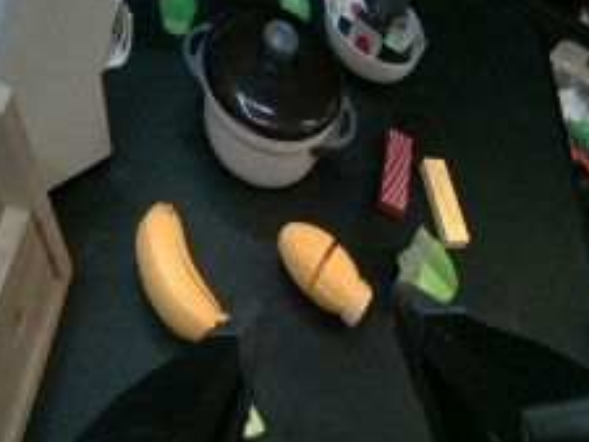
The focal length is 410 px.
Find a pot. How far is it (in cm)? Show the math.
Pixel: (276, 105)
Opposite edges: (204, 118), (337, 72)
Size in the image = sqrt((337 - 204)**2 + (118 - 72)**2) = 141 px
Physical size ~ 10.0 cm
Depth = focal length * physical size / size in the image = 410 * 10.0 / 141 = 29.1 cm
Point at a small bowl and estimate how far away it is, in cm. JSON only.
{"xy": [370, 66], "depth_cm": 37.5}
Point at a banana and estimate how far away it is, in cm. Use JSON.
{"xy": [171, 281], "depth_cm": 24.2}
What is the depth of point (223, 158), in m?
0.298
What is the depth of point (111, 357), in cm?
23.7
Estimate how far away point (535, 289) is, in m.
0.348
